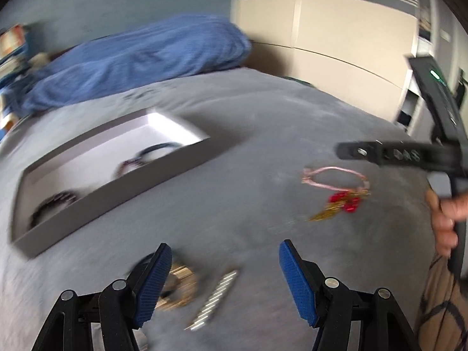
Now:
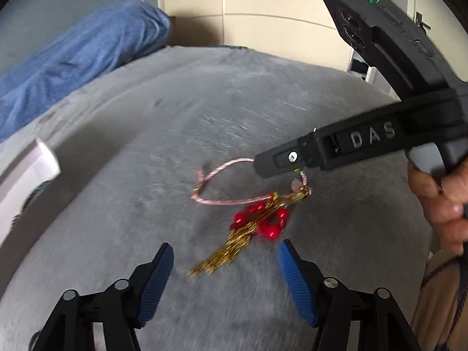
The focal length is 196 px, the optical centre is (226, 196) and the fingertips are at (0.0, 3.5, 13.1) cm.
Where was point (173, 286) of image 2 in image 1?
[298, 225]
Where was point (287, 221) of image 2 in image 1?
[357, 206]
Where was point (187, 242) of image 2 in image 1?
[305, 204]
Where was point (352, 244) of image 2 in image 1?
[386, 231]
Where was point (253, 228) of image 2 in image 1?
[342, 203]
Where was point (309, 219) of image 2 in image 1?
[367, 209]
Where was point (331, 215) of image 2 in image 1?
[378, 210]
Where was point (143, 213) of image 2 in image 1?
[272, 182]
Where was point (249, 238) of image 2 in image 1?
[339, 209]
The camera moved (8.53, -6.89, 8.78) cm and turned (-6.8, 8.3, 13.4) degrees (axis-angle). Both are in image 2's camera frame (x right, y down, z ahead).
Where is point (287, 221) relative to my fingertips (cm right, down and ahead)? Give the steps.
Match in image 1: (357, 206)
Lens distortion: too large to triangulate
Estimated depth ≈ 14.4 cm
Right of the camera = (x − centre x) × depth ÷ focal length = (287 − 226) × 14.4 ÷ 196 = 4.5 cm
Down from the camera = (y − centre y) × depth ÷ focal length = (221 − 196) × 14.4 ÷ 196 = 1.8 cm
Offset = (right, down, depth) − fingertips = (4.5, 1.8, 14.4) − (0.0, 3.5, 13.1) = (4.5, -1.7, 1.3) cm
Between the fingers? no
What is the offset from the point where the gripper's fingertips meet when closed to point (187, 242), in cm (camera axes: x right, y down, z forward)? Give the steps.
Match in image 1: (305, 204)
Lens distortion: too large to triangulate
Estimated depth ≈ 13.8 cm
Right of the camera ≈ -2.8 cm
Down from the camera ≈ 3.4 cm
Offset = (right, down, depth) − fingertips = (-2.8, 3.4, 13.8) − (0.0, 3.5, 13.1) = (-2.8, -0.1, 0.7) cm
Between the fingers? maybe
